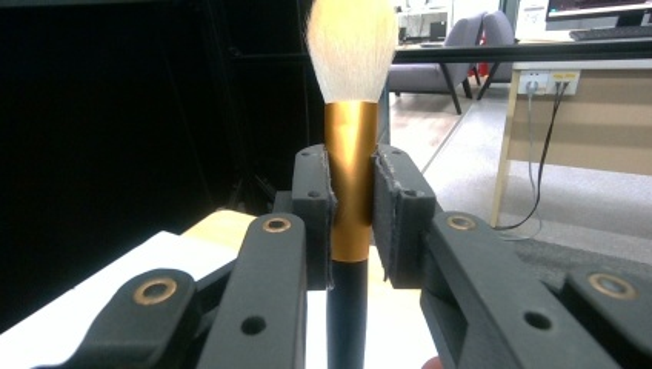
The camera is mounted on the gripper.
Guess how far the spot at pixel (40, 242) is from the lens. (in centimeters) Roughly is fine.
Somewhere near 83 centimeters.
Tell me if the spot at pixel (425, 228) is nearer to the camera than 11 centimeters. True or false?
true
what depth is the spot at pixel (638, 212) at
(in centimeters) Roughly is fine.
It's about 154 centimeters away.
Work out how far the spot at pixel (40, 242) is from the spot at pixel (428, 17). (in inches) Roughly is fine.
Looks like 174 inches.
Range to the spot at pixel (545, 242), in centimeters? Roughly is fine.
Roughly 144 centimeters from the viewpoint.
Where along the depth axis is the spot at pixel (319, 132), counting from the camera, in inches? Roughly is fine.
Maybe 53 inches.
